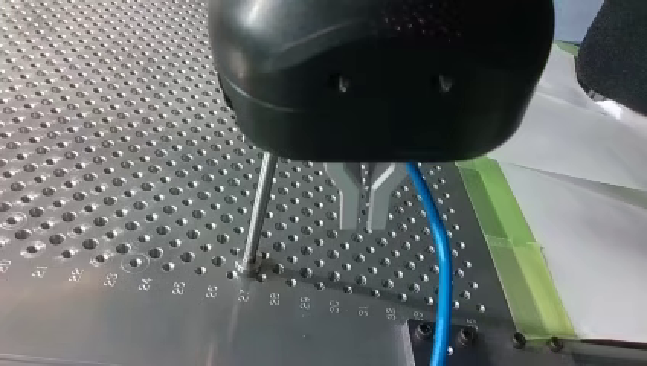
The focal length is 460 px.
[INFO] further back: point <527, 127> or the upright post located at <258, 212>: Point <527, 127>
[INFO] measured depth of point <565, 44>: 87.7 centimetres
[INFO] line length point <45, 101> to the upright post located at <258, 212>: 23.7 centimetres
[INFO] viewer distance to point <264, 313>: 29.1 centimetres
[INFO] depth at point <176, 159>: 37.3 centimetres
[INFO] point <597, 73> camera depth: 76.5 centimetres
